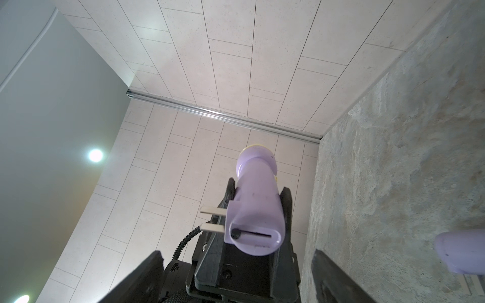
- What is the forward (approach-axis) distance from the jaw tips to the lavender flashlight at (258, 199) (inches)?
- approx. 1.2 in
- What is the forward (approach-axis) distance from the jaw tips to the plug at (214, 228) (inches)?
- approx. 1.2 in
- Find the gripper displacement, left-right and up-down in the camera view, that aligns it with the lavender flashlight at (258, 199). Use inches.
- 0.6 in right, then 0.5 in up
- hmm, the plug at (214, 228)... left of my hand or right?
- left
